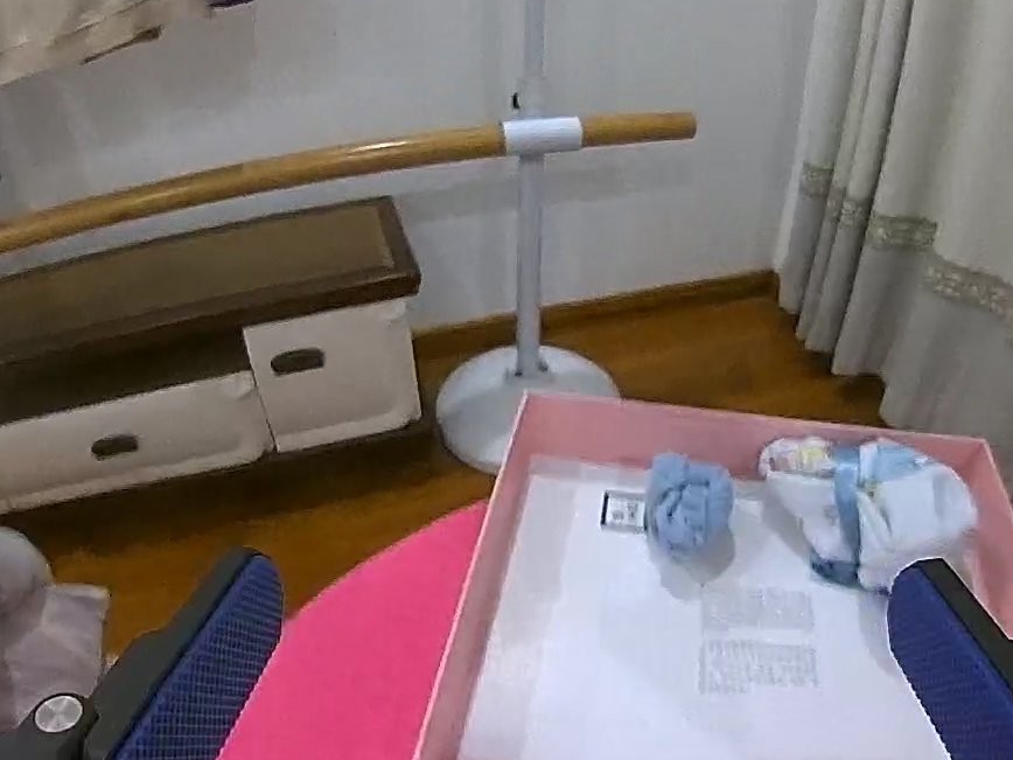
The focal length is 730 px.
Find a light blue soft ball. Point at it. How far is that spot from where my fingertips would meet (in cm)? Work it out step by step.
Where the fingertips would meet: pixel (578, 541), depth ≈ 13.1 cm
Light blue soft ball: pixel (690, 504), depth ≈ 35.6 cm
Forward = object depth − fingertip depth = 35.6 − 13.1 = 22.5 cm
Right of the fingertips ≈ 5.6 cm
Down from the fingertips ≈ 4.2 cm
Straight-line distance = √(forward² + right² + down²) = √(22.5² + 5.6² + 4.2²) = 23.6 cm
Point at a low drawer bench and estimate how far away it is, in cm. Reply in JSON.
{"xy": [170, 355], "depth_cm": 113.8}
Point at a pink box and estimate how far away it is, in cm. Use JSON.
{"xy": [462, 657], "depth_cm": 27.8}
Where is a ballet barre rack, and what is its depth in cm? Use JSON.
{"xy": [537, 131], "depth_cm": 113.1}
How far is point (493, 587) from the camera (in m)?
0.327
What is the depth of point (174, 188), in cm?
95.5
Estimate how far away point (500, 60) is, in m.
1.398
